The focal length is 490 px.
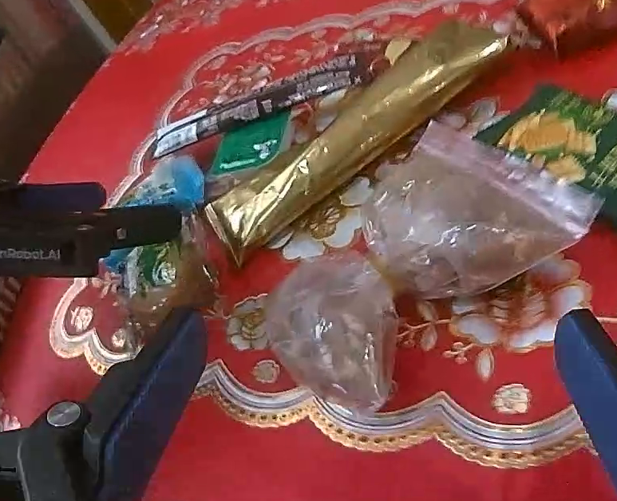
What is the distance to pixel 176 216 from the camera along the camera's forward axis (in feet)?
0.768

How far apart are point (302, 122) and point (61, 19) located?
0.686 metres

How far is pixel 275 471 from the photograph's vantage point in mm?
176

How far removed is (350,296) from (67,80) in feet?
2.510

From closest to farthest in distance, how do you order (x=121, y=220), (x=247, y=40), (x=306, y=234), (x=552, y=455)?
(x=552, y=455) < (x=121, y=220) < (x=306, y=234) < (x=247, y=40)

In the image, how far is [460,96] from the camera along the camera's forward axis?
0.231 metres

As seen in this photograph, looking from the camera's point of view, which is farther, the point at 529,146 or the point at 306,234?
the point at 306,234

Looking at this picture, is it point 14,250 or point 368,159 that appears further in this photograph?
point 368,159

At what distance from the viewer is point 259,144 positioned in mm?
259

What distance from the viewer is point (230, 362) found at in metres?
0.213

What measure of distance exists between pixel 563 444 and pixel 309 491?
3.54 inches

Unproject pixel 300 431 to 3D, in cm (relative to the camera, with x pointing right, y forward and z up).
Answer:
(-0.5, 18.0, -7.0)

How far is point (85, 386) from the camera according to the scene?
0.251 m

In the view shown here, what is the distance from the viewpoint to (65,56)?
71.8 cm

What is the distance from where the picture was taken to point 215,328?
0.749ft

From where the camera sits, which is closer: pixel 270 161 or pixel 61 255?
pixel 61 255

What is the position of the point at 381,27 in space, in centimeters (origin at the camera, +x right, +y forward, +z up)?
(4.6, 30.2, 14.9)

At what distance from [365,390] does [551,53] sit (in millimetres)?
192

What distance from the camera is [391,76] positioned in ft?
0.739

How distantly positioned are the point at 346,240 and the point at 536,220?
0.092 metres

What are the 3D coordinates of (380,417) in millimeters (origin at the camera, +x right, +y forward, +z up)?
(24, 168, -61)

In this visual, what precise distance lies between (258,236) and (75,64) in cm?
70.4

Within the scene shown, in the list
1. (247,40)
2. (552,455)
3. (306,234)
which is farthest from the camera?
(247,40)
